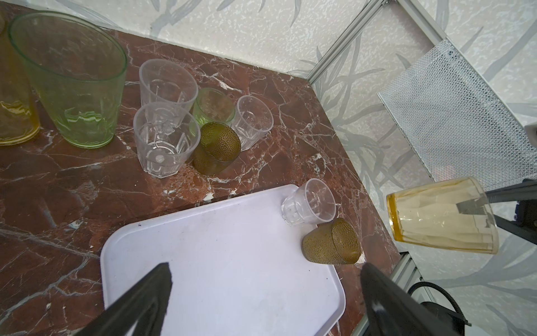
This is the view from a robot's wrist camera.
<question>Toward which side of the image, left or right, must the marble @ (73, 193) move to be horizontally centred?</question>
<answer>Right.</answer>
<question>So, is the tray @ (249, 287) currently left of my fingers? (yes/no)</question>
<answer>Yes.</answer>
<question>Which direction on screen, down or up, brings the tray @ (249, 287) to the marble @ (73, 193)?</question>
<answer>Up.</answer>
<question>If the gripper moves 0.071 m straight forward, do its fingertips overshoot the position level with the tray @ (249, 287)? (yes/no)</question>
<answer>No.</answer>
